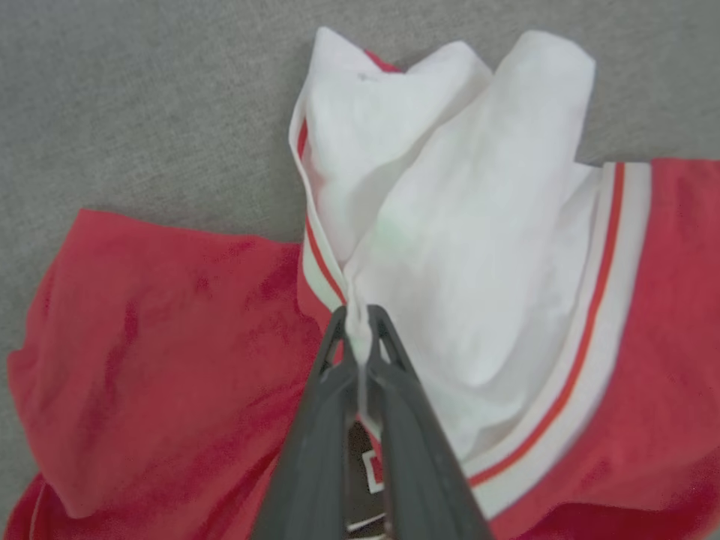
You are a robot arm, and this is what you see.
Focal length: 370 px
Q: Camera-to-garment located at (169, 338) range?
A: Around 137 millimetres.
Q: Give the depth of pixel (292, 392) relative to the camera.
A: Around 145 millimetres.
Q: Estimate the true distance between pixel (199, 223) and the garment located at (169, 338).
A: Around 49 millimetres.
Q: Say how far pixel (194, 291) is from pixel (339, 277).
A: Around 60 millimetres.
Q: Work out how far pixel (199, 223) is from the camera's viewpoint.
A: Around 155 millimetres.
Q: What's the camera's distance to pixel (37, 197)?
A: Around 149 millimetres.
